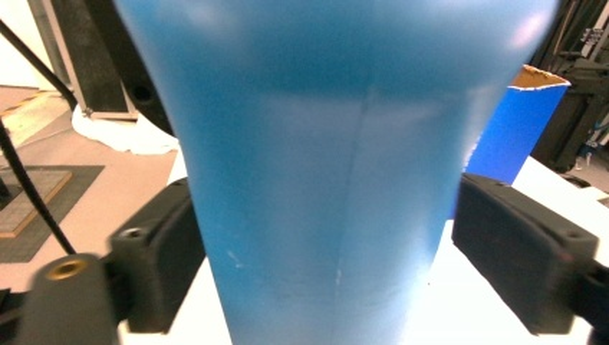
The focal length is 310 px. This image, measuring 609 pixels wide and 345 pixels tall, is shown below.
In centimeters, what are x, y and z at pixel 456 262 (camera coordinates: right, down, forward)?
(14.9, 8.9, 30.5)

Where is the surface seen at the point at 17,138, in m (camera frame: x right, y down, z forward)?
(-1.795, -0.209, 1.946)

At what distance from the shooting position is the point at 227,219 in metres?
0.07

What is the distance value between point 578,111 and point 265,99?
2.09m

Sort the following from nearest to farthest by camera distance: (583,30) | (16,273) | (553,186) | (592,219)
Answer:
(592,219)
(553,186)
(16,273)
(583,30)

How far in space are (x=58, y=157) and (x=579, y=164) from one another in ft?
10.02

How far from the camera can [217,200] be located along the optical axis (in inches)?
2.74

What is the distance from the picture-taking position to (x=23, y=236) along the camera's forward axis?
1.23 metres

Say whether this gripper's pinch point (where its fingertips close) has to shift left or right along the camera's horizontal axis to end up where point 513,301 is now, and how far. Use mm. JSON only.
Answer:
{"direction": "right", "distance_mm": 41}

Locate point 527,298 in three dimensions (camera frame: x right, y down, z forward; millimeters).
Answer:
(51, 29, 70)

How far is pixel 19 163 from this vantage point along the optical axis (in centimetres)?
33.2

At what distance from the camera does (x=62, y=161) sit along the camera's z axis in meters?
1.74

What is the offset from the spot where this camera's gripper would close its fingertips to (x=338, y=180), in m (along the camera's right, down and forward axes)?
(-0.002, -0.005, -0.050)

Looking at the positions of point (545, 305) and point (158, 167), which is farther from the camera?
point (158, 167)

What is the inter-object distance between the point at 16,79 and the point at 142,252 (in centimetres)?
355.8

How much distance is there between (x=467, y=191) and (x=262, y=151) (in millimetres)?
62

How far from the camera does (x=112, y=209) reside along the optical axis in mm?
1421

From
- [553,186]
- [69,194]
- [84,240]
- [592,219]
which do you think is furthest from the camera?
[69,194]

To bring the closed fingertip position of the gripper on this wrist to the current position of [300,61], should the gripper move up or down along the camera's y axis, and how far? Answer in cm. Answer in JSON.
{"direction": "up", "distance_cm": 2.5}

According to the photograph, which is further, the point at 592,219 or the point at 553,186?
the point at 553,186

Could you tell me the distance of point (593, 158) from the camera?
1928 millimetres

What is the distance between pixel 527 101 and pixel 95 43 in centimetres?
211.1

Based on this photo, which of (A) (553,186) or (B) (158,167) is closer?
(A) (553,186)

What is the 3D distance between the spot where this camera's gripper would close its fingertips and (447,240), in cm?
27.0

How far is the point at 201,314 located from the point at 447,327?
0.645 ft

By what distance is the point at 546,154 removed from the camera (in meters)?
1.71

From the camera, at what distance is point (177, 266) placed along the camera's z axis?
0.239 ft
